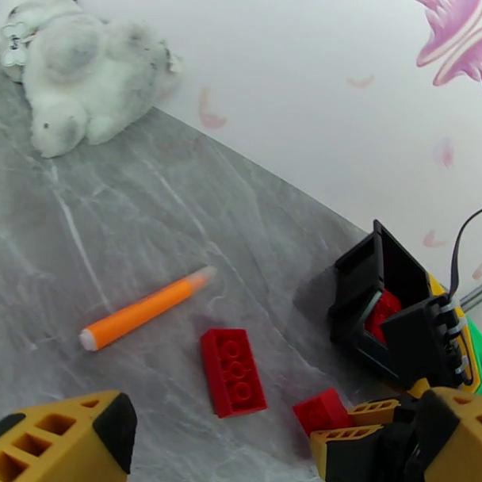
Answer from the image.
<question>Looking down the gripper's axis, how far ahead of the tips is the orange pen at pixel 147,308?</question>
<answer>11.6 cm.</answer>
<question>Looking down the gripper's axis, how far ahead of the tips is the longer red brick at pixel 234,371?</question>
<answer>10.5 cm.</answer>
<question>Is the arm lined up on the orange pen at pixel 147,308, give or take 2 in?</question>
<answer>No.</answer>
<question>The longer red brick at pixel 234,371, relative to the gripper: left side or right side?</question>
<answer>Left.</answer>
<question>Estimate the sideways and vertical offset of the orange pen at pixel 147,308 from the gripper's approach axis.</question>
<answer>9.2 cm left and 5.3 cm down.</answer>
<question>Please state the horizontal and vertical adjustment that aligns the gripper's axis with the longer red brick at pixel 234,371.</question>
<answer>3.3 cm left and 10.1 cm down.</answer>
